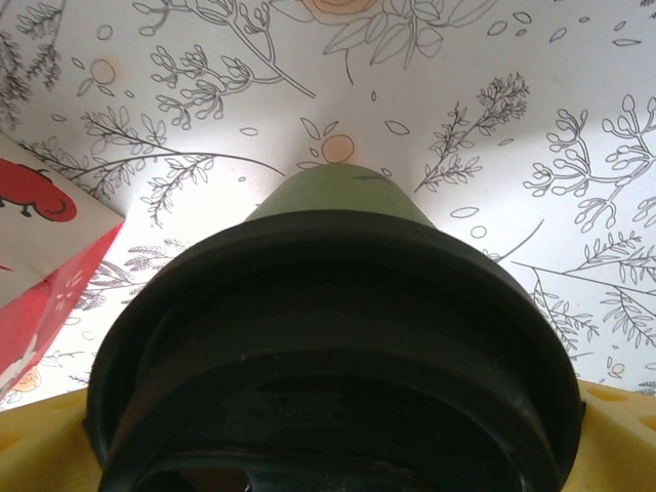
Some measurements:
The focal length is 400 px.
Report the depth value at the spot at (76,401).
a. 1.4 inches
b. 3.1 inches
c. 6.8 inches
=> b.
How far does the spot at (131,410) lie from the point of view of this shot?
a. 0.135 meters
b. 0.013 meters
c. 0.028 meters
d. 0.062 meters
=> d.
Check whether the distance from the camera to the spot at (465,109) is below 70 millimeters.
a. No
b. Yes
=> a.
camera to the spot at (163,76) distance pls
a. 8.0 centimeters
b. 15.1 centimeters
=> b.
